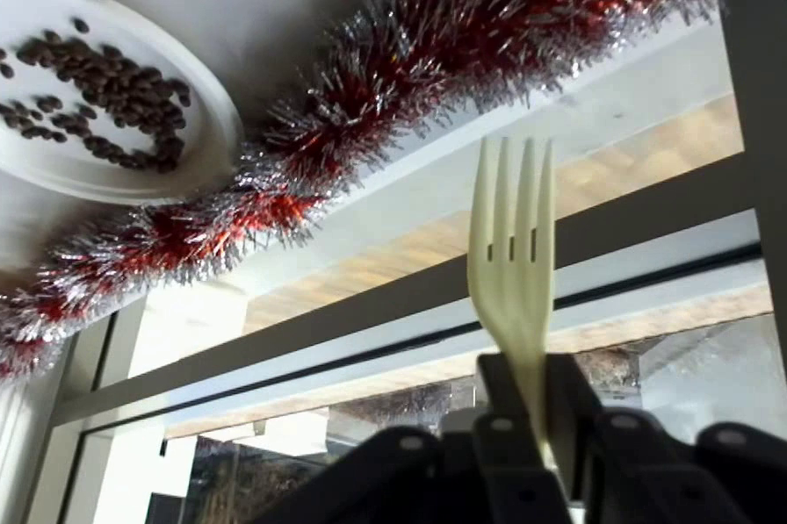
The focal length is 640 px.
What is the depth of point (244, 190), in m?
0.460
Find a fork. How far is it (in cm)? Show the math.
Pixel: (512, 226)
Edge pixels: (471, 296), (551, 298)
Apparent size = √((551 − 471)² + (298 − 296)²) = 80 px
Physical size ≈ 2.1 cm
Depth = focal length × physical size / apparent size = 640 × 2.1 / 80 = 16.8 cm
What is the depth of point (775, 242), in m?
0.387
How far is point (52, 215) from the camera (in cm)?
58.0
